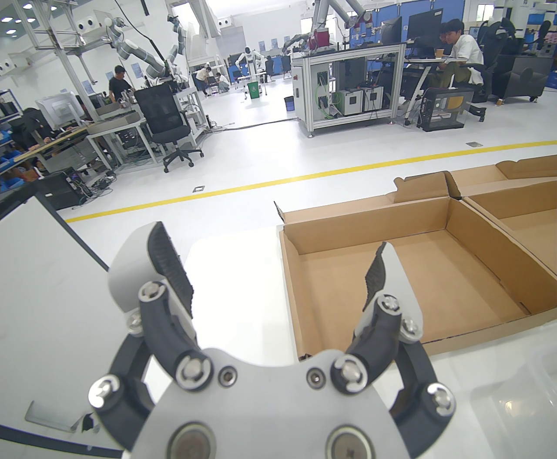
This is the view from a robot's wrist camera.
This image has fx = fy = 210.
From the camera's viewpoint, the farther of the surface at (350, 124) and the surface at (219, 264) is the surface at (350, 124).
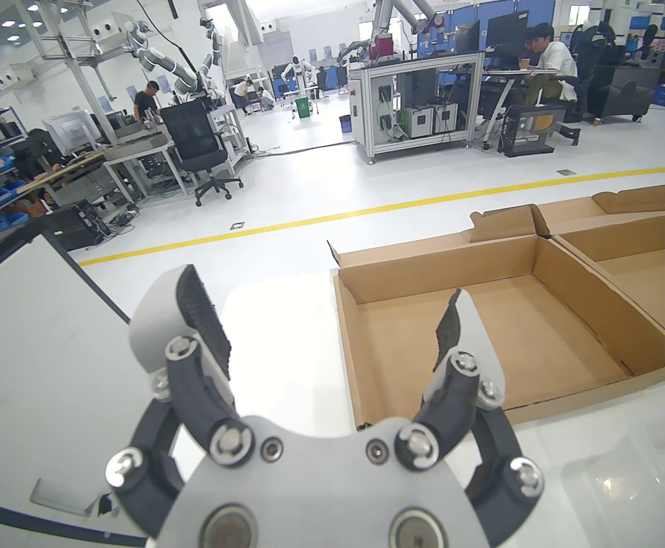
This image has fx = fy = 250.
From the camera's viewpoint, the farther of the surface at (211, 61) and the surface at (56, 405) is the surface at (211, 61).
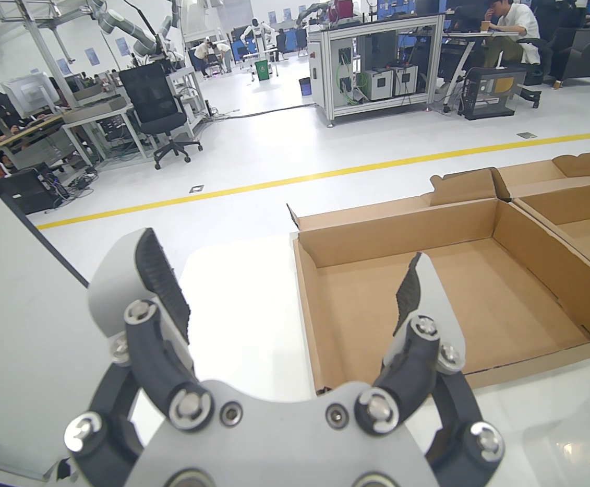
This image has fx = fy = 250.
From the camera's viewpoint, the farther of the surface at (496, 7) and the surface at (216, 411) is the surface at (496, 7).
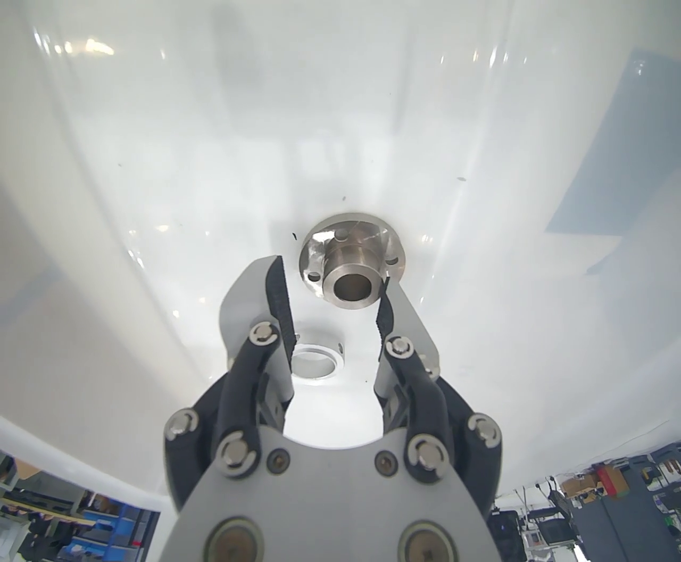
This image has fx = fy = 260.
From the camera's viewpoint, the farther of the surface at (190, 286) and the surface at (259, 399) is the surface at (190, 286).
